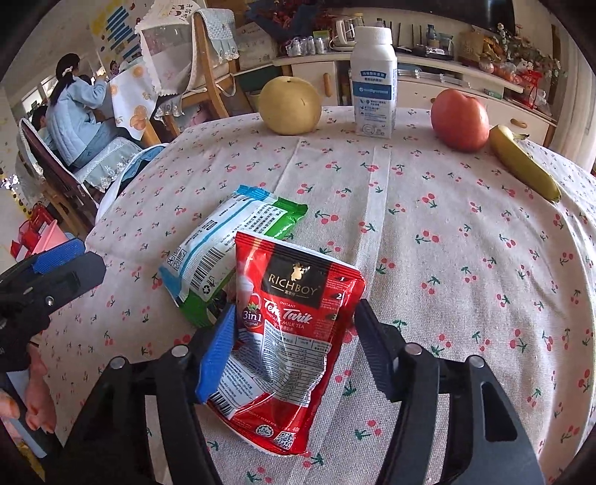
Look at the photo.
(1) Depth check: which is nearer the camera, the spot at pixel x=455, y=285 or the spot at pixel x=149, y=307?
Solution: Of the spot at pixel x=455, y=285 and the spot at pixel x=149, y=307, nearest the camera position is the spot at pixel x=455, y=285.
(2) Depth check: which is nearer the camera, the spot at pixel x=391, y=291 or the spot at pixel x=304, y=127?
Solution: Of the spot at pixel x=391, y=291 and the spot at pixel x=304, y=127, nearest the camera position is the spot at pixel x=391, y=291.
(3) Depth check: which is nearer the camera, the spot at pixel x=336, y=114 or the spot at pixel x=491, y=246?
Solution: Of the spot at pixel x=336, y=114 and the spot at pixel x=491, y=246, nearest the camera position is the spot at pixel x=491, y=246.
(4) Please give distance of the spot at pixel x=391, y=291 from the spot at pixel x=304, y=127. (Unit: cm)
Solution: Between the spot at pixel x=391, y=291 and the spot at pixel x=304, y=127, the distance is 21.9 cm.
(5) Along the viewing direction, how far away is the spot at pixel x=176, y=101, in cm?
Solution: Relative to the camera, the spot at pixel x=176, y=101 sits at a depth of 100.0 cm.
